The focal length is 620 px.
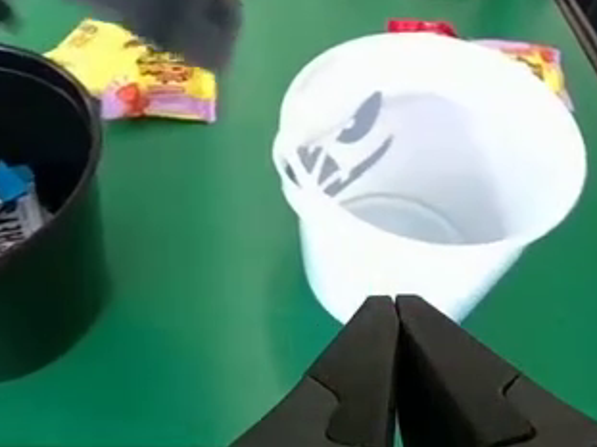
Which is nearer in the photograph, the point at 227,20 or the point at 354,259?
the point at 227,20

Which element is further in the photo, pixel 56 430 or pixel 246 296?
pixel 246 296

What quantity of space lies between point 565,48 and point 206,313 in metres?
0.393

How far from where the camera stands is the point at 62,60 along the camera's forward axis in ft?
1.544

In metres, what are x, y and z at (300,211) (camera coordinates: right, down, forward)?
(0.001, -0.006, 0.302)

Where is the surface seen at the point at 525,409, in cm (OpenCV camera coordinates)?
(2.4, 2.0, 6.4)

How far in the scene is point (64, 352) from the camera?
33.8cm

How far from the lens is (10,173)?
1.112 feet

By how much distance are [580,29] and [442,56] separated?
0.289 meters

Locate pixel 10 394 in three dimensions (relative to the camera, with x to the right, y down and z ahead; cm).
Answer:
(-14.5, 8.7, 32.6)

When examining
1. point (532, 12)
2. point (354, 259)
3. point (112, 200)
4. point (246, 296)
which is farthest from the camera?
point (532, 12)

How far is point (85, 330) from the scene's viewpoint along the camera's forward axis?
0.347m

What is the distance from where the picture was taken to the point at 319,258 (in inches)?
12.82

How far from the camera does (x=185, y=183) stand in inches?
16.36

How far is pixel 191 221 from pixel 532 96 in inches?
8.50

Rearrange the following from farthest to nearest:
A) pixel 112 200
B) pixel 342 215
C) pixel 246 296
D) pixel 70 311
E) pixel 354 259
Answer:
pixel 112 200 → pixel 246 296 → pixel 70 311 → pixel 354 259 → pixel 342 215

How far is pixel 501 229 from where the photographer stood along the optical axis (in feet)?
1.141

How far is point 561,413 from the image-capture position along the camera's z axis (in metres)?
0.063

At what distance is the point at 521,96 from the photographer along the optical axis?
1.044 feet

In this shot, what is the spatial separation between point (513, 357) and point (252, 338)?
150 millimetres

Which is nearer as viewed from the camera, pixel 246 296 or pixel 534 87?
pixel 534 87

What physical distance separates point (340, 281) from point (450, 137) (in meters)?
0.118

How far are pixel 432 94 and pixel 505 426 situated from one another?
12.45 inches
